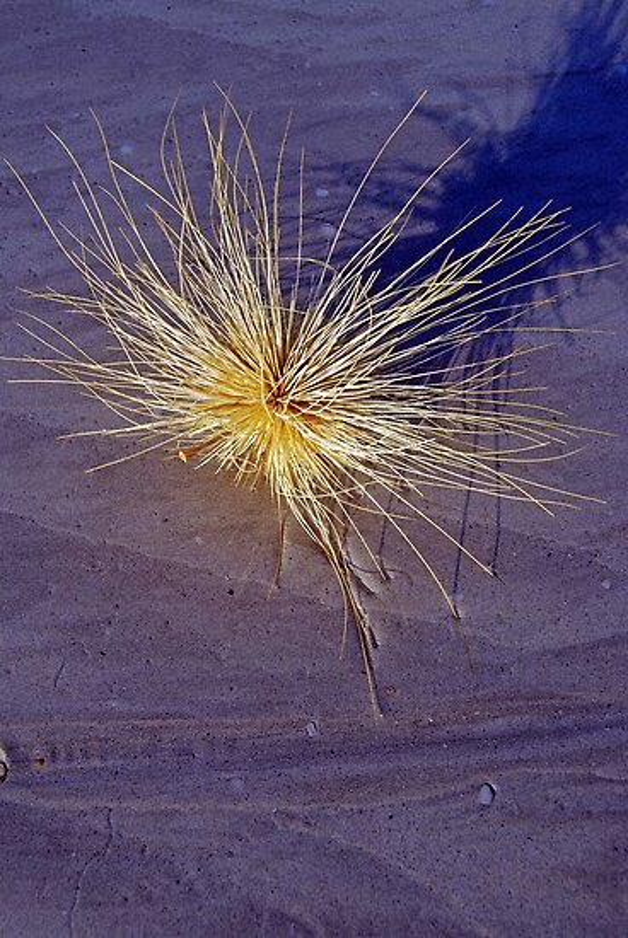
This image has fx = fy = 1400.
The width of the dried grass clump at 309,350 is 23.0 centimeters.
